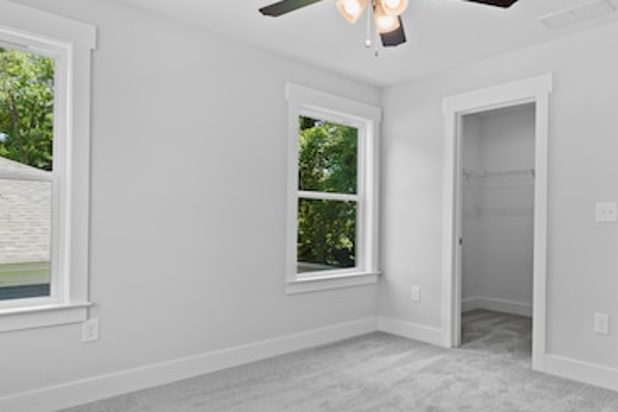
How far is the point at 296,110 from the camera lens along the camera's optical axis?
4089 mm

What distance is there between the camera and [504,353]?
3815 millimetres

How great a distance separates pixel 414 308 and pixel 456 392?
56.0 inches

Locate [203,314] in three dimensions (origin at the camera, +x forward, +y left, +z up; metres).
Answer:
(3.52, 0.74, -0.79)

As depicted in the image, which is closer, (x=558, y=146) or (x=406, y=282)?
(x=558, y=146)

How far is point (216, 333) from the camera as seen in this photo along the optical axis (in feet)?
11.8

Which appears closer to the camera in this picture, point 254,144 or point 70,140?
point 70,140

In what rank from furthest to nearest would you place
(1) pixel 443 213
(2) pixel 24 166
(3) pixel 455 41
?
(1) pixel 443 213, (3) pixel 455 41, (2) pixel 24 166

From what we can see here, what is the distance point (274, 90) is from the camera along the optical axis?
3.95 m

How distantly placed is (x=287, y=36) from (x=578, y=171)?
2.31 meters

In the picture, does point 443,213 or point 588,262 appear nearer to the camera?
point 588,262

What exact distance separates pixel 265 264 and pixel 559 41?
9.14ft

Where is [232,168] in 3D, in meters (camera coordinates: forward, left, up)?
(3.70, 0.56, 0.28)

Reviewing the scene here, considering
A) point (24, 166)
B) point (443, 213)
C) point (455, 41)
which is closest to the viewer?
point (24, 166)

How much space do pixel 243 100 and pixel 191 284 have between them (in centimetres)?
144

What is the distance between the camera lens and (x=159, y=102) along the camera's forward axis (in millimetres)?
3342

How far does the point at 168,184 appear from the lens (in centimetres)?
337

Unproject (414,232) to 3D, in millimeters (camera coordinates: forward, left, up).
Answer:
(4427, -1011, -249)

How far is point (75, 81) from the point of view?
9.83 feet

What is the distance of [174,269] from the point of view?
3.40 meters

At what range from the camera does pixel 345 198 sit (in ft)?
14.9

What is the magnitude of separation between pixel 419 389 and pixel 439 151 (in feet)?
6.93

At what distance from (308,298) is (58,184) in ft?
6.81
